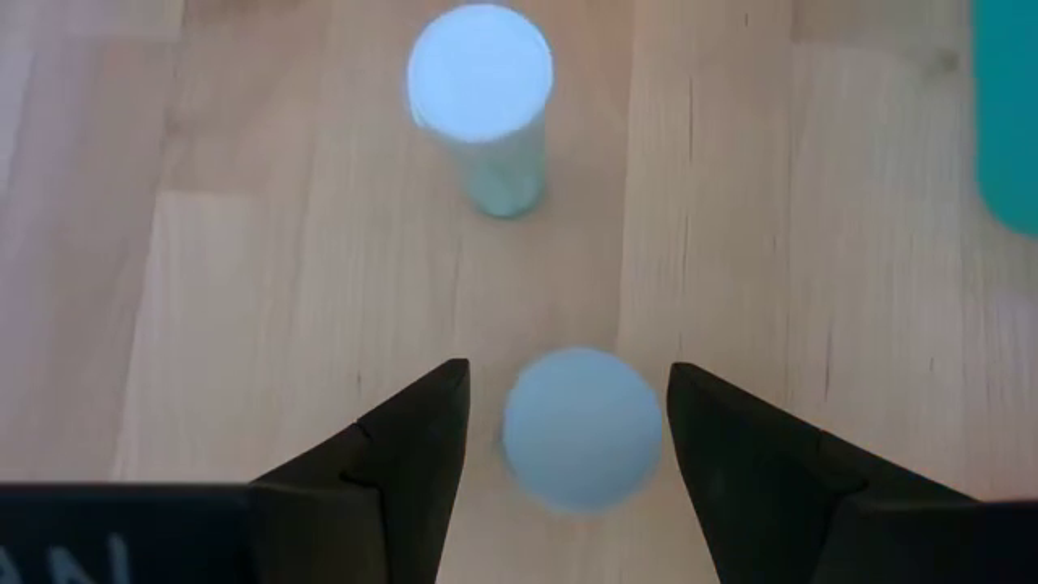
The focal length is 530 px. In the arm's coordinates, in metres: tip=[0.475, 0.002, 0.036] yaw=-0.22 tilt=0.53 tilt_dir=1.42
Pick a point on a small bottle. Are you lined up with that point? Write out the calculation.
Small bottle: pixel (579, 429)
Where the gripper would land: (572, 389)
Offset right in the picture ≈ 0.001 m
Offset up in the picture ≈ -0.007 m
Picture right, in the arm's axes = (cos(yaw), sin(yaw)) = (cos(-0.22), sin(-0.22)) = (0.976, -0.218)
Picture up, in the arm's axes = (-sin(yaw), cos(yaw)) = (0.218, 0.976)
Move = offset right × picture right + offset up × picture up = 0.001 × (0.976, -0.218) + (-0.007) × (0.218, 0.976) = (-0.001, -0.007) m
Target = tip + move = (0.475, 0.002) + (-0.001, -0.007) = (0.474, -0.005) m
Distance to move = √((-0.001)² + (-0.007)²) = 0.007 m
Lined up (within 0.02 m)? 0.007 < 0.02, so yes
